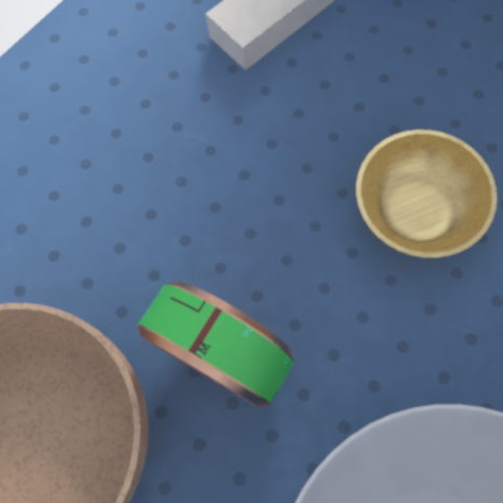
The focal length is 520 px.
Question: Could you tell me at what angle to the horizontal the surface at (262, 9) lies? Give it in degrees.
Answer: 0

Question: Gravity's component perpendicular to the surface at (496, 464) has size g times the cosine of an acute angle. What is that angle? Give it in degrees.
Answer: 46

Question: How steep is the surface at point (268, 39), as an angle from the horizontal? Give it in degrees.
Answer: 90

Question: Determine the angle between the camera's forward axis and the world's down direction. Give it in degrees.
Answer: 20

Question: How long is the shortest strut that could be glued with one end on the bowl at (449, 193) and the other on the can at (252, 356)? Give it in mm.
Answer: 92

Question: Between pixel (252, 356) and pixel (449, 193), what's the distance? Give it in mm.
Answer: 192

